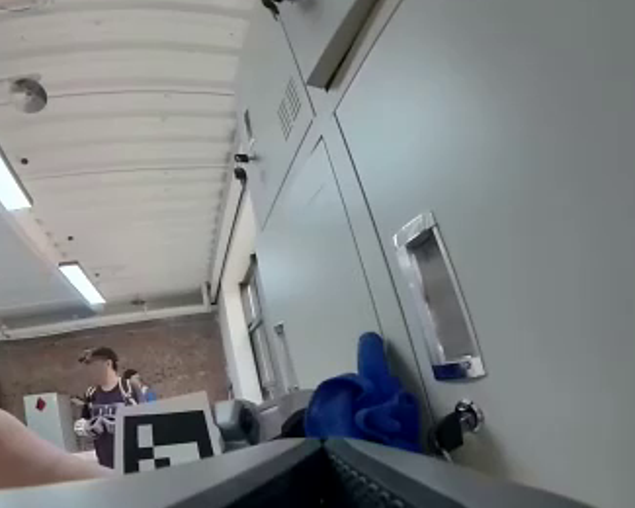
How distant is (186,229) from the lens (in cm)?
308.7

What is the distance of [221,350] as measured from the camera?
471.7 centimetres

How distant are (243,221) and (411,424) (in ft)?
9.185

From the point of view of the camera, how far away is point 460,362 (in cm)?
15.7

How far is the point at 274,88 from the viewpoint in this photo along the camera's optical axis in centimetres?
43.2

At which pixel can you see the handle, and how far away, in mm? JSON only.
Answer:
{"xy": [440, 299], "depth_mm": 173}

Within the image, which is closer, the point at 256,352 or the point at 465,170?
the point at 465,170

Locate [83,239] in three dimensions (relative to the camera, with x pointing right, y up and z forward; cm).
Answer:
(-239.4, 21.5, 260.8)

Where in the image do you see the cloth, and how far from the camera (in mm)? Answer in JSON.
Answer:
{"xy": [364, 401], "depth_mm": 171}

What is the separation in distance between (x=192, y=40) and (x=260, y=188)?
1491 millimetres

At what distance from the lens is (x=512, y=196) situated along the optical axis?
13.0 cm

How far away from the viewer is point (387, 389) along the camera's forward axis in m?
0.184

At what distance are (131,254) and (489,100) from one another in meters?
3.757

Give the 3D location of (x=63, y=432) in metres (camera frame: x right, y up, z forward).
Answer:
(-3.466, -2.267, 2.809)

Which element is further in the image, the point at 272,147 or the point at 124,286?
the point at 124,286

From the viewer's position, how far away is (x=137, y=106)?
1.657 meters

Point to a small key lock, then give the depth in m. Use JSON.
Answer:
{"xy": [452, 421], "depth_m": 0.140}

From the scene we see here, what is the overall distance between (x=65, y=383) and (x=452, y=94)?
553.7 cm

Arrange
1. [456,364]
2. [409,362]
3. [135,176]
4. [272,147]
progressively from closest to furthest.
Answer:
[456,364], [409,362], [272,147], [135,176]

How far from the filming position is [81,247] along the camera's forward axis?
2.693 metres
